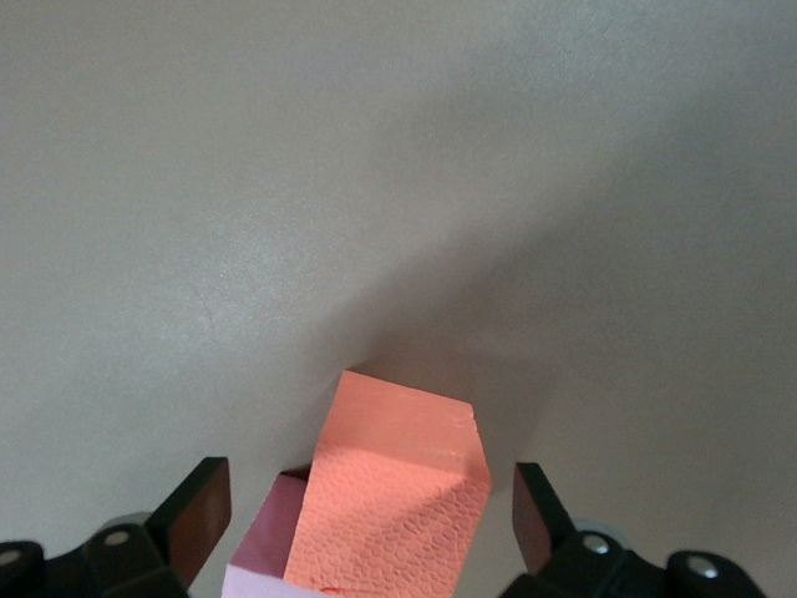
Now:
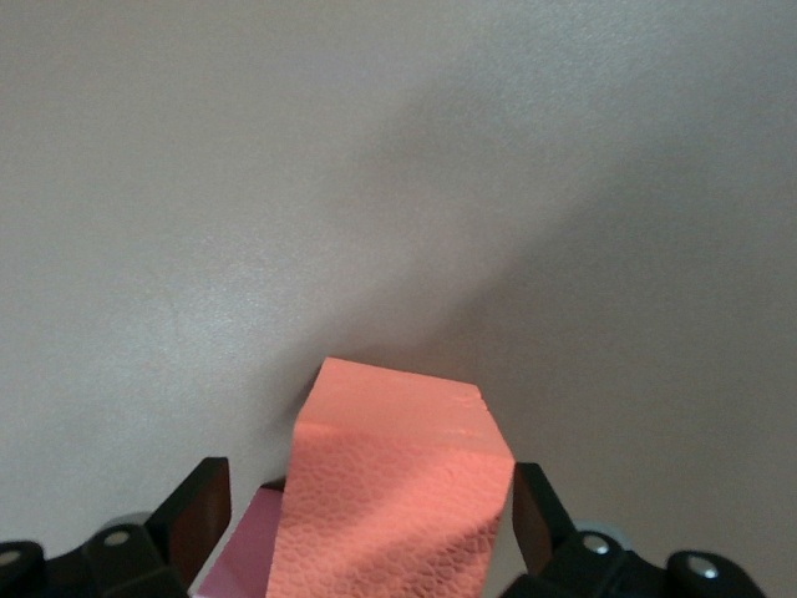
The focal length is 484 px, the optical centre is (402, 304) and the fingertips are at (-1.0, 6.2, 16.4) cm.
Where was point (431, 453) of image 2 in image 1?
[425, 472]
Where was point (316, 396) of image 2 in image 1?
[334, 412]
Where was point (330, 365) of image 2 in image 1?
[346, 379]
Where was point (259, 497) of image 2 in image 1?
[280, 482]
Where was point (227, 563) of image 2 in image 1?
[253, 538]
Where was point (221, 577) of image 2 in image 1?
[248, 550]
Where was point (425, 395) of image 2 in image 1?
[425, 414]
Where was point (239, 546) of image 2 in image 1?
[264, 524]
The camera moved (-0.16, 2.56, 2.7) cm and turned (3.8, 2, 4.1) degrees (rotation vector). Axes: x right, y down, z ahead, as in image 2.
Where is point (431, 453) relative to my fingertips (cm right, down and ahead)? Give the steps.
Same point in image 1: (425, 472)
Lens distortion: small
With the camera's turn undone = (425, 472) rotated by (-3.8, -2, -4.1) degrees = (422, 507)
Disparity in y = 507 − 453 = 54 px
Pixels from centre = 507 − 304 = 203 px
Depth = (focal length × move down − pixels from centre × move ahead) ÷ disparity = (484 × 2.56 − 203 × 2.7) ÷ 54 = (1239.04 − 548.1) ÷ 54 = 690.94 ÷ 54 = 12.8 cm
Right of the camera = (x − centre x) × depth ÷ focal length = (431 − 402) × 12.8 ÷ 484 = 0.8 cm
Down from the camera = (y − centre y) × depth ÷ focal length = (453 − 304) × 12.8 ÷ 484 = 3.9 cm
Offset = (right, down, depth) − fingertips = (0.8, 3.9, 12.8) − (-1.0, 6.2, 16.4) = (1.8, -2.3, -3.6) cm
Would the fingertips close on that exact spot? no
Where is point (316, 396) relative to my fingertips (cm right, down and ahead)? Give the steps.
Same point in image 1: (334, 412)
Lens distortion: small
With the camera's turn undone = (334, 412) rotated by (-3.8, -2, -4.1) degrees = (325, 452)
Disparity in y = 452 − 396 = 56 px
Pixels from centre = 452 − 304 = 148 px
Depth = (focal length × move down − pixels from centre × move ahead) ÷ disparity = (484 × 2.56 − 148 × 2.7) ÷ 56 = (1239.04 − 399.6) ÷ 56 = 839.44 ÷ 56 = 15.0 cm
Right of the camera = (x − centre x) × depth ÷ focal length = (316 − 402) × 15.0 ÷ 484 = -2.7 cm
Down from the camera = (y − centre y) × depth ÷ focal length = (396 − 304) × 15.0 ÷ 484 = 2.9 cm
Offset = (right, down, depth) − fingertips = (-2.7, 2.9, 15.0) − (-1.0, 6.2, 16.4) = (-1.7, -3.3, -1.4) cm
Would the fingertips close on that exact spot? no
